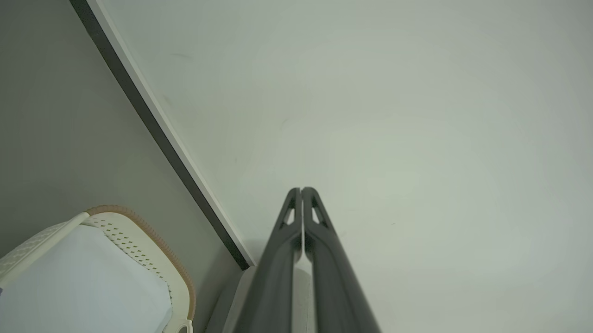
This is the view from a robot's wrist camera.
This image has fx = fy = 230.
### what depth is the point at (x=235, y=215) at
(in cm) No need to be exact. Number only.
78

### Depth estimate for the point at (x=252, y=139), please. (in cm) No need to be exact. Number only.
61

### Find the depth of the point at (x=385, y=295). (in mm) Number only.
932

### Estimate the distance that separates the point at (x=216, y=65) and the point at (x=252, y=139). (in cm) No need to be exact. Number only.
19

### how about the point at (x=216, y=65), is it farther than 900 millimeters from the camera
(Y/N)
N

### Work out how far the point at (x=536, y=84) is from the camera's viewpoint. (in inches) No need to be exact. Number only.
18

